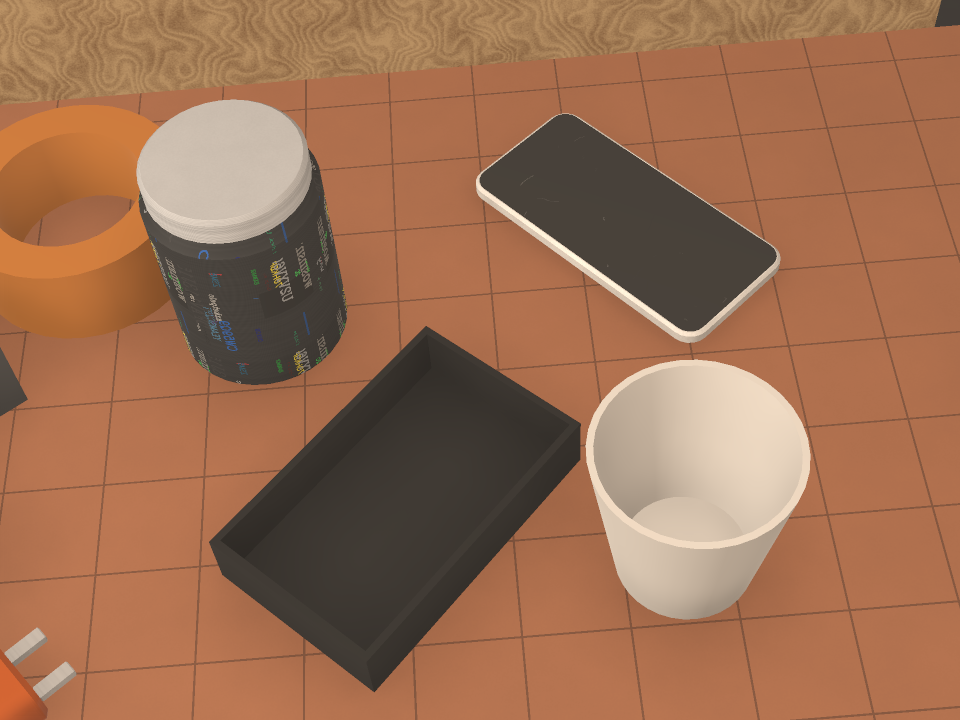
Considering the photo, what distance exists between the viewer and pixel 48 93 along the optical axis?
4.320 ft

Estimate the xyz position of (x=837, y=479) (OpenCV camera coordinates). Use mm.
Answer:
(163, 54, 683)

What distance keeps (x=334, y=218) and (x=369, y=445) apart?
14.6 cm

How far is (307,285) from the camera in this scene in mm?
683

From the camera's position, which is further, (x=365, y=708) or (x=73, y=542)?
(x=73, y=542)

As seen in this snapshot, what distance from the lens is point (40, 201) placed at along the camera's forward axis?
792mm

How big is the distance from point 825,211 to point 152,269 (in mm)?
344

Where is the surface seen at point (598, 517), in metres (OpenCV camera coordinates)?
(0.054, 0.071, 0.677)

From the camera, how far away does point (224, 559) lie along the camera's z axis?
0.65 m

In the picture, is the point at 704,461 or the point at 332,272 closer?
the point at 704,461

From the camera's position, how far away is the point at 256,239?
0.65 m

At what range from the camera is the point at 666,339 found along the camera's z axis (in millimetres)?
733

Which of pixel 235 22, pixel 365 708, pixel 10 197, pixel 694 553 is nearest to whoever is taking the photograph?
pixel 694 553

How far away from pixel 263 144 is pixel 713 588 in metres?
0.27

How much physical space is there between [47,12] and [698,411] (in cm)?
81.9

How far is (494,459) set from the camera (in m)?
0.69

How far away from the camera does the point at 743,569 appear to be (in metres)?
0.60
